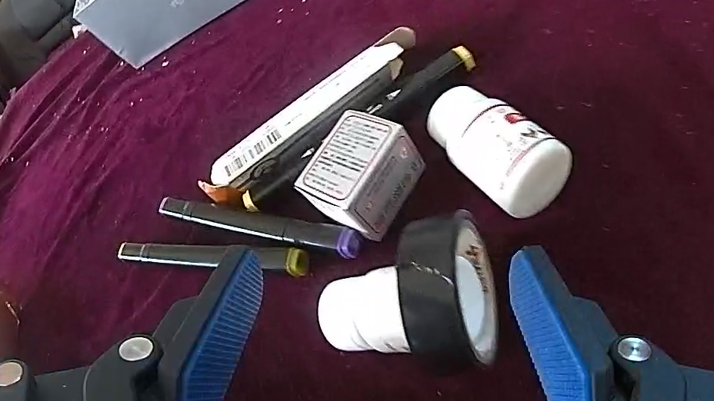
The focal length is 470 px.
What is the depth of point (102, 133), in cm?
40.1
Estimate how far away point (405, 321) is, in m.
0.14
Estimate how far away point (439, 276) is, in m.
0.14
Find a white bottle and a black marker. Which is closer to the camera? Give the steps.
White bottle: at (494, 146), depth ≈ 18.2 cm
Black marker: at (276, 229), depth ≈ 22.7 cm
Depths: 18.2 < 22.7
Answer: white bottle
